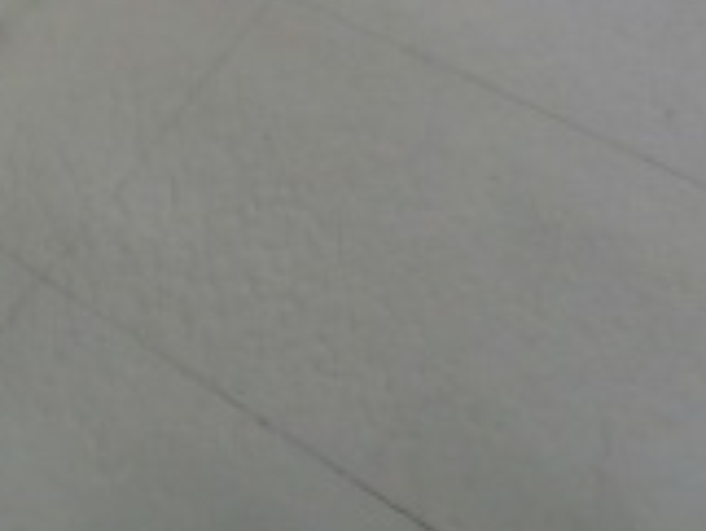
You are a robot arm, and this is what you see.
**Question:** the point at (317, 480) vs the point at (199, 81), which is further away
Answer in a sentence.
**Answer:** Of the point at (317, 480) and the point at (199, 81), the camera is farther from the point at (199, 81).

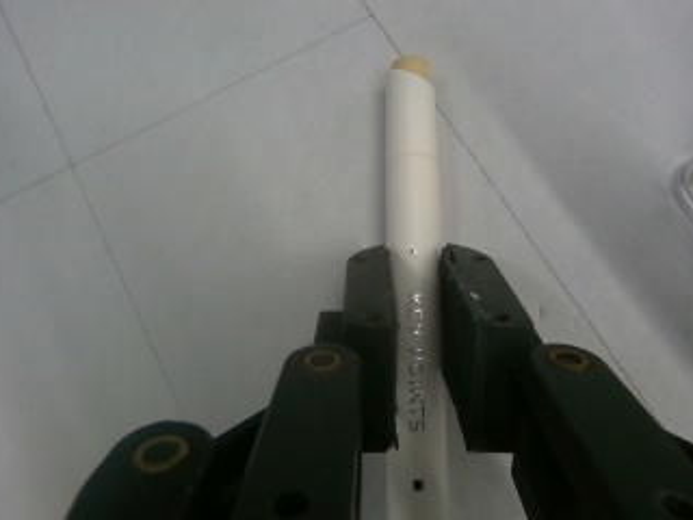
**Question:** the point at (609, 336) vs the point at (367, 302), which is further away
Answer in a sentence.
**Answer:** Of the point at (609, 336) and the point at (367, 302), the camera is farther from the point at (609, 336).

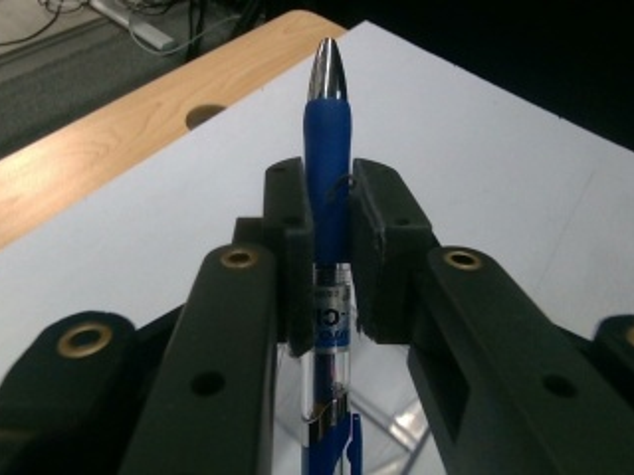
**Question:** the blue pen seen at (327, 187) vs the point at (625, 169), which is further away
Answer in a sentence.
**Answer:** Of the blue pen seen at (327, 187) and the point at (625, 169), the camera is farther from the point at (625, 169).

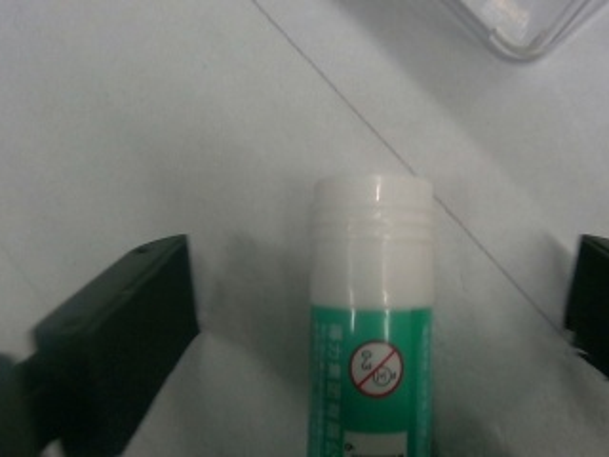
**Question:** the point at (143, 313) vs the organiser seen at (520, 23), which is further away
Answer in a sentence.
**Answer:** Of the point at (143, 313) and the organiser seen at (520, 23), the camera is farther from the organiser seen at (520, 23).

